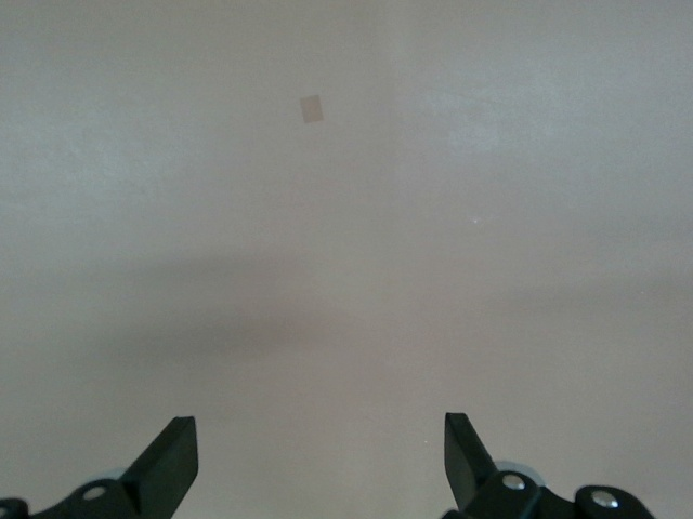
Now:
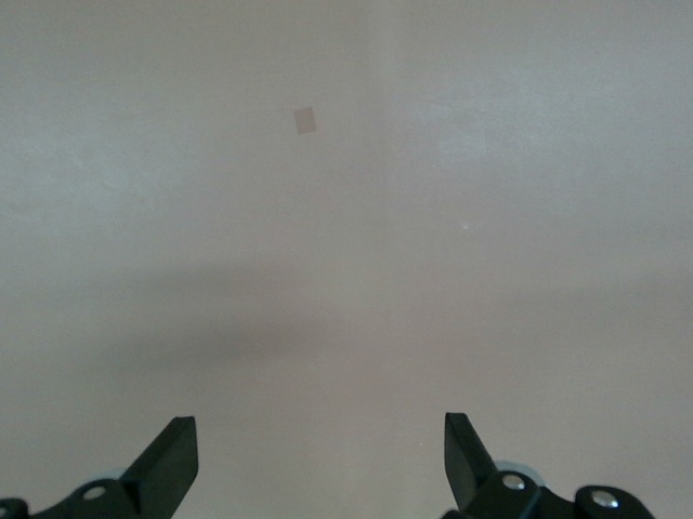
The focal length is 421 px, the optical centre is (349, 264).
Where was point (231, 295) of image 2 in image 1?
[233, 289]
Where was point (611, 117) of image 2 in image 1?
[628, 109]
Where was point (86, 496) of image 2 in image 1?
on the gripper
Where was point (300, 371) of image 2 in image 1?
[303, 367]
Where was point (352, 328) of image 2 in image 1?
[357, 324]
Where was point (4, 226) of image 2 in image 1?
[0, 215]
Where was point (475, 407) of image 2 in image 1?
[478, 405]
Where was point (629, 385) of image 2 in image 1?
[640, 385]
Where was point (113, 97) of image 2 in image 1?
[112, 83]
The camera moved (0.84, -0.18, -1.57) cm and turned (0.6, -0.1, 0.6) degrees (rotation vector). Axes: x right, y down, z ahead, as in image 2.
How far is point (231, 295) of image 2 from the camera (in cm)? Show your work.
Match in image 1: (233, 289)
Lens distortion: small
With the camera's turn undone = (233, 289) rotated by (-0.6, 0.1, -0.6) degrees = (234, 295)
Shift in x = 234 - 231 = 3 px, too small to triangulate
Estimated depth ≈ 56.1 cm
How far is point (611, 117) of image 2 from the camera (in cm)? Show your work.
Match in image 1: (628, 109)
Lens distortion: small
With the camera's turn undone = (628, 109) rotated by (-0.6, 0.1, -0.6) degrees = (626, 111)
Shift in x = 626 - 611 = 15 px
Pixels from centre = 626 - 349 = 277 px
Depth = (focal length × move right - pixels from centre × move ahead) / shift = (421 × 0.84 - 277 × (-1.57)) / 15 = (353.64 - (-434.89)) / 15 = 788.53 / 15 = 52.6 cm
